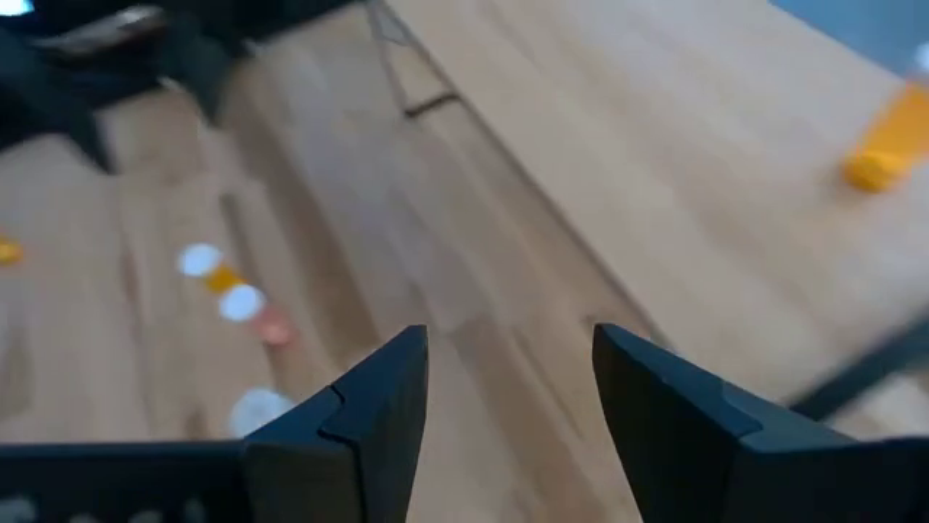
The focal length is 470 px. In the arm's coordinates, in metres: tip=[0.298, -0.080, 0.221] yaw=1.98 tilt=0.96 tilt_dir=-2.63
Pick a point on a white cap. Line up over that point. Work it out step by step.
White cap: at (201, 256)
Spot straight below the gripper: (542, 489)
Gap right in the image ≈ -0.241 m
Gap up in the image ≈ 0.151 m
Image right, in the arm's axes = (cos(yaw), sin(yaw)) = (cos(1.98), sin(1.98)) = (-0.398, 0.917)
Image up, in the arm's axes = (-sin(yaw), cos(yaw)) = (-0.917, -0.398)
Move = gap right * image right + gap up * image up = -0.241 * (-0.398, 0.917) + 0.151 * (-0.917, -0.398) = (-0.043, -0.281) m
Goal = tip + move = (0.298, -0.080) + (-0.043, -0.281) = (0.255, -0.361) m
Distance to move = sqrt((-0.043)^2 + (-0.281)^2) = 0.284 m
Lined up already (within 0.02 m)? 0.284 >= 0.02, so no
